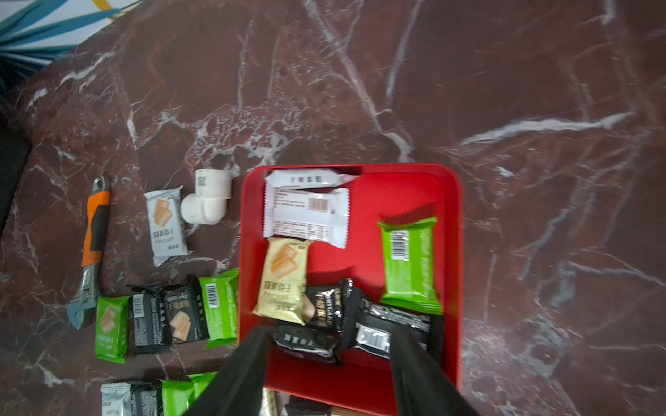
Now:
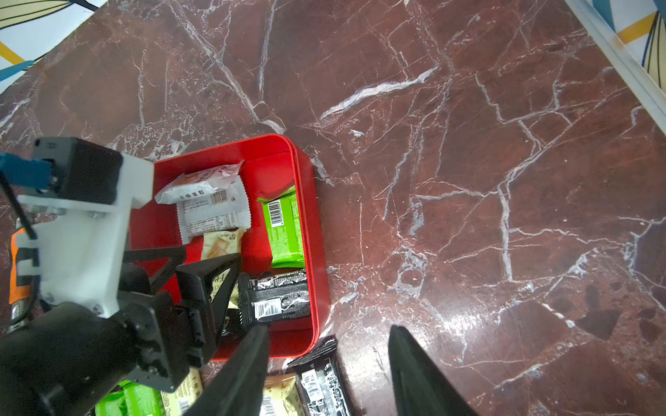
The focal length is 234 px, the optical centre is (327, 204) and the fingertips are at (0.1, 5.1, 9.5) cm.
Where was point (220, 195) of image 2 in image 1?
[320, 203]
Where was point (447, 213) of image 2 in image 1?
[607, 292]
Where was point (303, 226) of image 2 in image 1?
[445, 272]
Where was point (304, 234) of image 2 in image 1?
[443, 280]
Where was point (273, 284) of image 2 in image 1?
[386, 316]
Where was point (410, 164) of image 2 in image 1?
[569, 224]
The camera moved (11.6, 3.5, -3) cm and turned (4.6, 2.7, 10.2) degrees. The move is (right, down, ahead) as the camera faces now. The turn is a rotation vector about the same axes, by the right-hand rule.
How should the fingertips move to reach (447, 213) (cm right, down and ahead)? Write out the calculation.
In image 1: (607, 292)
Lens distortion: small
Corrected for the turn = (607, 292) rotated by (-4.6, -2.7, -10.2) degrees = (600, 259)
Parallax in x = 600 - 447 = 153 px
Pixels from centre = 600 - 327 = 273 px
Depth = (focal length × move right - pixels from centre × move ahead) / parallax = (234 × 11.6 - 273 × (-3)) / 153 = (2714.4 - (-819)) / 153 = 3533.4 / 153 = 23.1 cm
Right of the camera = (x - centre x) × depth / focal length = (447 - 327) × 23.1 / 234 = 11.8 cm
Down from the camera = (y - centre y) × depth / focal length = (213 - 204) × 23.1 / 234 = 0.9 cm
Offset = (right, down, depth) - fingertips = (11.8, 0.9, 23.1) - (0.1, 5.1, 9.5) = (11.7, -4.2, 13.6) cm
Is that point where the fingertips would close? no
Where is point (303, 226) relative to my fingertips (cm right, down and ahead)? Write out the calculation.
In image 1: (445, 272)
Lens distortion: small
Corrected for the turn = (445, 272) rotated by (-4.6, -2.7, -10.2) degrees = (446, 270)
Parallax in x = 446 - 303 = 143 px
Pixels from centre = 446 - 327 = 119 px
Depth = (focal length × move right - pixels from centre × move ahead) / parallax = (234 × 11.6 - 119 × (-3)) / 143 = (2714.4 - (-357)) / 143 = 3071.4 / 143 = 21.5 cm
Right of the camera = (x - centre x) × depth / focal length = (303 - 327) × 21.5 / 234 = -2.2 cm
Down from the camera = (y - centre y) × depth / focal length = (226 - 204) × 21.5 / 234 = 2.0 cm
Offset = (right, down, depth) - fingertips = (-2.2, 2.0, 21.5) - (0.1, 5.1, 9.5) = (-2.3, -3.1, 12.0) cm
Is that point where the fingertips would close? no
